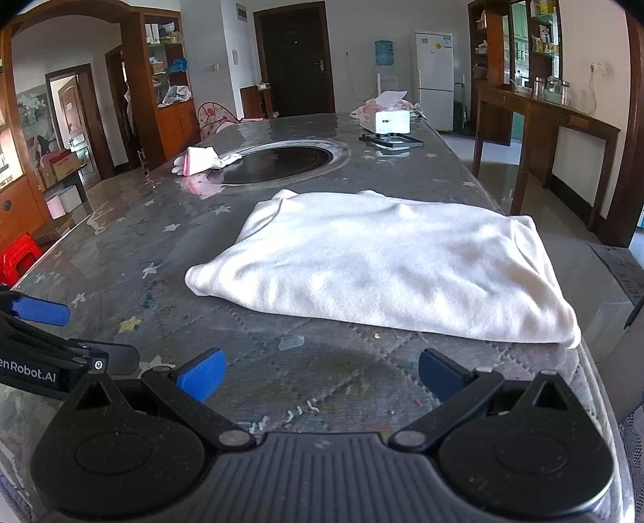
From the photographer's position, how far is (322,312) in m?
0.18

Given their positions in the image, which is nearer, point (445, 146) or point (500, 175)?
point (445, 146)

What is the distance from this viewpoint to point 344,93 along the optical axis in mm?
3795

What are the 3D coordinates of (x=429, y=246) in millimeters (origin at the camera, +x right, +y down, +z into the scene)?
(83, -24, 219)

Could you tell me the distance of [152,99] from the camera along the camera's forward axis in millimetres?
2500

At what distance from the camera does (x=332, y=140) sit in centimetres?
60.9

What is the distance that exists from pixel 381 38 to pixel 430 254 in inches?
177.56

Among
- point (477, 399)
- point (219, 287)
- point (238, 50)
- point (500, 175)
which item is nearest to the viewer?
point (477, 399)

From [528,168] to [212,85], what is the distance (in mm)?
3623

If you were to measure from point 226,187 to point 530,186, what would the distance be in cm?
259.4

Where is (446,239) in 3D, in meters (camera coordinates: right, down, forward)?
(0.100, -0.031, 0.224)

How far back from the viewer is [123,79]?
9.675 feet

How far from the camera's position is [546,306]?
141 mm

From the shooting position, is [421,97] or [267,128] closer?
[267,128]

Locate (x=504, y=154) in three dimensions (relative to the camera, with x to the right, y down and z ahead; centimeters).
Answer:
(212.6, -144.5, 279.6)

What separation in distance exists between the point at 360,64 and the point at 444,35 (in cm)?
130.7

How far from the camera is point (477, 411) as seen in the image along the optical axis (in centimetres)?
6.5

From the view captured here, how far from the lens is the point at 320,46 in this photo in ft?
11.18

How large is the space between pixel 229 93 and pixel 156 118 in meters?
1.02

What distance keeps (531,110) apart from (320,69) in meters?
3.55

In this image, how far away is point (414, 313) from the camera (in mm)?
167

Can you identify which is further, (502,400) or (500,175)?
(500,175)

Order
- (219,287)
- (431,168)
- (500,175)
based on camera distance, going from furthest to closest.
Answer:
(500,175)
(431,168)
(219,287)
